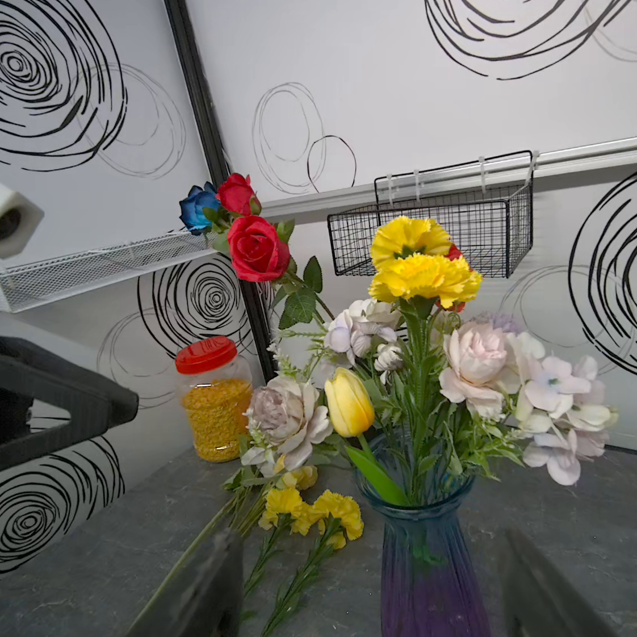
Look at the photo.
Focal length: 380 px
What two moves in the plane perpendicular to the gripper's axis would put the TCP in line with the vase at column 435, row 626, in inches? 2.2 to the right, then 10.5 down
Say whether the yellow tulip at column 352, row 415 is left of the gripper. yep
How far ahead along the tool axis is the yellow tulip at column 352, row 415 from the TCP, in inches? Leave out the unit. 6.0
